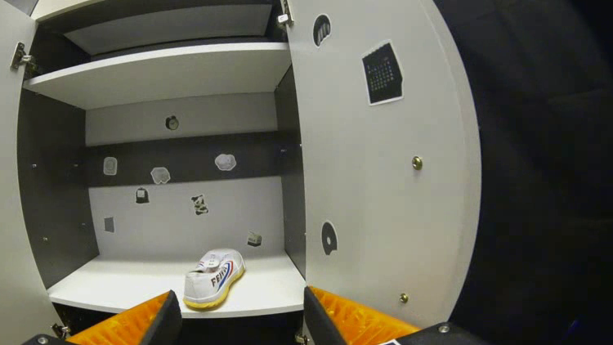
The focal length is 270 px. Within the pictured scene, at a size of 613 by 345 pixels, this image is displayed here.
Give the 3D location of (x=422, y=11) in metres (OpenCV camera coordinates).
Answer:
(0.076, -0.101, 0.111)

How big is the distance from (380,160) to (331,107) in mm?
99

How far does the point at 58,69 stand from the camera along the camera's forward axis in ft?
1.051

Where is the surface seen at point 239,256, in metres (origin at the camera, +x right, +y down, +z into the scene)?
(-0.133, 0.203, 0.511)

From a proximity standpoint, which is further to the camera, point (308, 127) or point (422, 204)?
point (308, 127)

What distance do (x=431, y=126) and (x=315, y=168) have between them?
0.202m

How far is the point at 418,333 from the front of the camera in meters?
0.083

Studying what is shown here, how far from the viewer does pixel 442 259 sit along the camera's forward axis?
0.411 ft

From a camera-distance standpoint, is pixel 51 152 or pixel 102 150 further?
pixel 102 150

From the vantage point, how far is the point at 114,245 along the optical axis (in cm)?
50.4

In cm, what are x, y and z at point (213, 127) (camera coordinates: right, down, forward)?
(-21.7, -12.4, 58.0)

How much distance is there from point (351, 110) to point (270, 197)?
1.460 feet

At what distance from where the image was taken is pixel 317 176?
317 millimetres

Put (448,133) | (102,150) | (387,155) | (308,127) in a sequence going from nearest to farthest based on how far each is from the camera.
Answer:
(448,133)
(387,155)
(308,127)
(102,150)

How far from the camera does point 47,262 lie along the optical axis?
0.274 metres

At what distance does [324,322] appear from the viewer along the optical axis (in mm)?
113

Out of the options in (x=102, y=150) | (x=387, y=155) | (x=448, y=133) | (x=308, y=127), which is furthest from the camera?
(x=102, y=150)

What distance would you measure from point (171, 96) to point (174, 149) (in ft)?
0.480

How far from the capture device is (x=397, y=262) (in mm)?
167

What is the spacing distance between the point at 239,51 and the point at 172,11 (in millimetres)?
231

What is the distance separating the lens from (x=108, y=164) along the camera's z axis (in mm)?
498

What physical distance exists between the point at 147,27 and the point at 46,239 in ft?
1.891

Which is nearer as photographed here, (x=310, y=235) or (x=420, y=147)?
(x=420, y=147)
